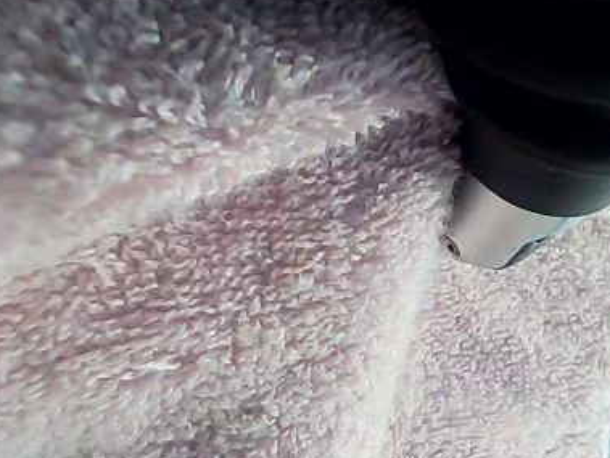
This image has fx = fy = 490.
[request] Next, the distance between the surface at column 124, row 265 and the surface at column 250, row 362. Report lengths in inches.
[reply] 1
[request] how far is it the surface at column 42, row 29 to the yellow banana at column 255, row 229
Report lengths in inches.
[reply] no yellow banana in this image
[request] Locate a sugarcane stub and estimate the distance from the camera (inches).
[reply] sugarcane stub not visible
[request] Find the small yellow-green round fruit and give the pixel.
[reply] small yellow-green round fruit not visible
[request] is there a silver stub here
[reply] yep
